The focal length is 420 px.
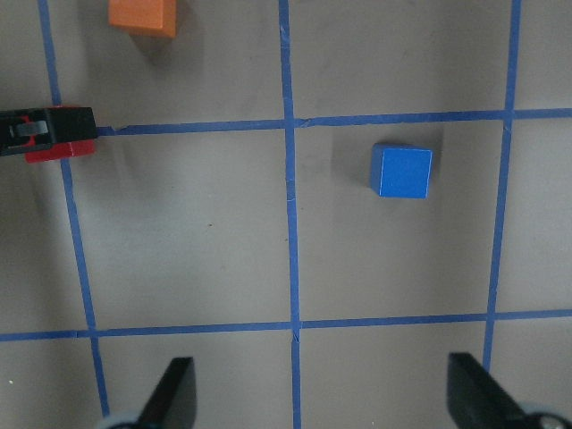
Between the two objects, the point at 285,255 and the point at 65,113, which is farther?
the point at 285,255

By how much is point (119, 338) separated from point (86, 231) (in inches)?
5.40

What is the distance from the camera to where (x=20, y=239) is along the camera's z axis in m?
0.474

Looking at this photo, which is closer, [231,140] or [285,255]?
[231,140]

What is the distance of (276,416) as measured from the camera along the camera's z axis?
1.758 feet

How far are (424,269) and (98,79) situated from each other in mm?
418

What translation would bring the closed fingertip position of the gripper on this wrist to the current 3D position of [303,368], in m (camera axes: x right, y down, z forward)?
(0.008, 0.135, 0.359)

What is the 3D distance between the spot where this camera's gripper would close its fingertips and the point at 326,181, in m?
0.320

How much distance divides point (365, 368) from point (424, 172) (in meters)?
0.262

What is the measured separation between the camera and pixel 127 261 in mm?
483

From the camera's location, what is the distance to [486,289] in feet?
1.632

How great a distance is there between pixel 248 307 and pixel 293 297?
5.5 centimetres

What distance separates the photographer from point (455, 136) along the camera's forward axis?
454 millimetres

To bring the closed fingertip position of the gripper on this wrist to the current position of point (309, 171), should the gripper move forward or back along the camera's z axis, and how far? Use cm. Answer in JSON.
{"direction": "forward", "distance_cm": 30.0}

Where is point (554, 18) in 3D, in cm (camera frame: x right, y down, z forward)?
(27.6, -20.3, 42.7)

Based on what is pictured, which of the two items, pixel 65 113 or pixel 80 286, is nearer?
pixel 65 113

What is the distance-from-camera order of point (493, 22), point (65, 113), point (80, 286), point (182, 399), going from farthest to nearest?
point (80, 286) > point (493, 22) > point (65, 113) > point (182, 399)

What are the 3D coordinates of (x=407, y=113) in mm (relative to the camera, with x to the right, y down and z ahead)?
(129, -108, 447)

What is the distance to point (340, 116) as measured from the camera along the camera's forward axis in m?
0.447

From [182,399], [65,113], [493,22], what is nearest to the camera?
[182,399]

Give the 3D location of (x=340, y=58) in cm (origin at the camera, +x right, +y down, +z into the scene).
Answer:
(5.5, -16.3, 43.3)

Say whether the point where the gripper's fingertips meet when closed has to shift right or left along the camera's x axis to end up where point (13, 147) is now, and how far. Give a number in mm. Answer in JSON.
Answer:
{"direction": "left", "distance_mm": 229}

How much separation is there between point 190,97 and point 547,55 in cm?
37.9

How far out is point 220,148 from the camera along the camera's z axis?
0.454 meters

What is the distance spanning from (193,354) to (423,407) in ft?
0.991

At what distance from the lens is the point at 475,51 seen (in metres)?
0.434

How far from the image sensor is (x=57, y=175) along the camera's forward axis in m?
0.458
